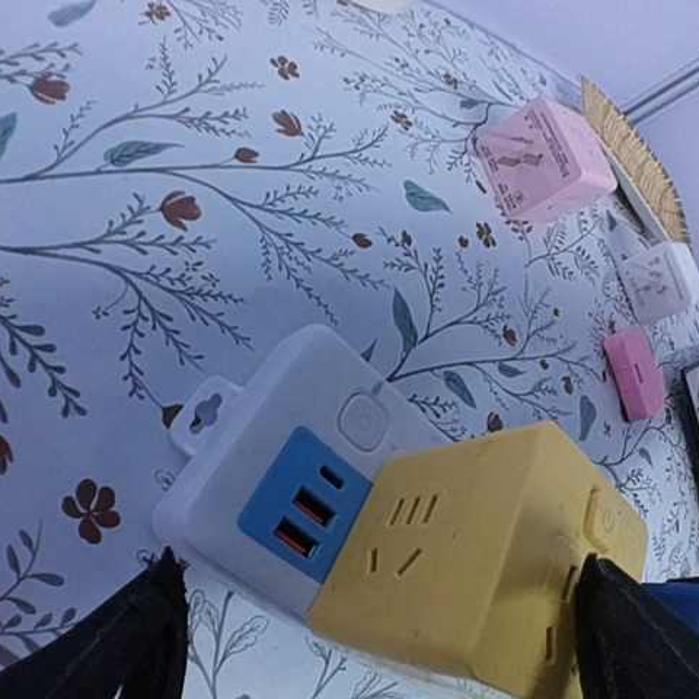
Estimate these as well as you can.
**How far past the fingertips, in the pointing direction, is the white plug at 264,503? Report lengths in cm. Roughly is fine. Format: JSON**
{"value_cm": 3}

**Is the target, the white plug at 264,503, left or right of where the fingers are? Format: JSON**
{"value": "left"}

